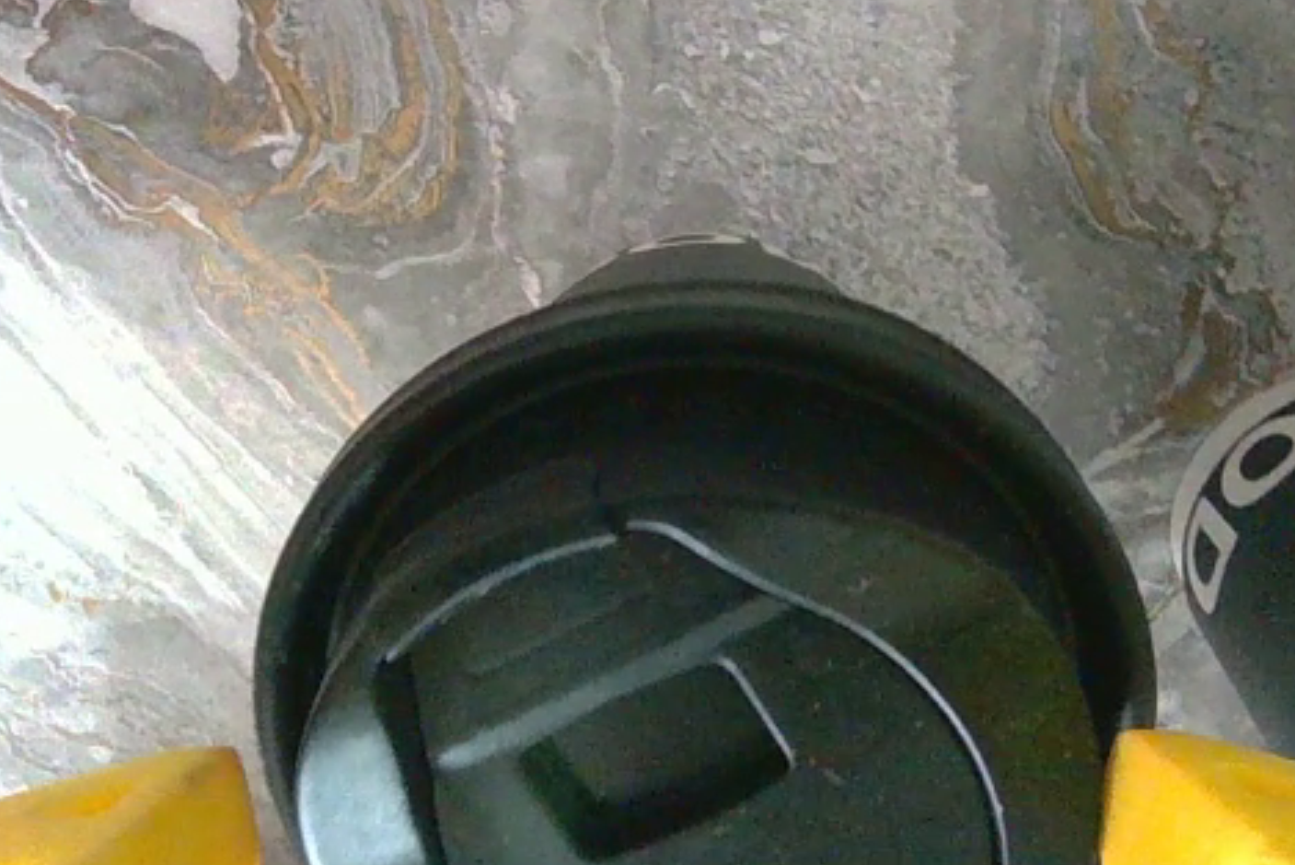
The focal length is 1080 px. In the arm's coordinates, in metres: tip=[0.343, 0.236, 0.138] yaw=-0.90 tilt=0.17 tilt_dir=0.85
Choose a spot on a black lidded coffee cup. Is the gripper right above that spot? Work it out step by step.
Black lidded coffee cup: pixel (688, 631)
Spot straight below the gripper: (678, 791)
Error right in the picture ≈ 0.001 m
Error up in the picture ≈ 0.017 m
Picture right, in the arm's axes = (cos(yaw), sin(yaw)) = (cos(-0.90), sin(-0.90)) = (0.622, -0.783)
Picture up, in the arm's axes = (-sin(yaw), cos(yaw)) = (0.783, 0.622)
Move = error right × picture right + error up × picture up = 0.001 × (0.622, -0.783) + 0.017 × (0.783, 0.622) = (0.014, 0.010) m
Goal = tip + move = (0.343, 0.236) + (0.014, 0.010) = (0.357, 0.246) m
Length of the move = √(0.014² + 0.010²) = 0.017 m
Lined up (within 0.02 m)? 0.017 < 0.02, so yes
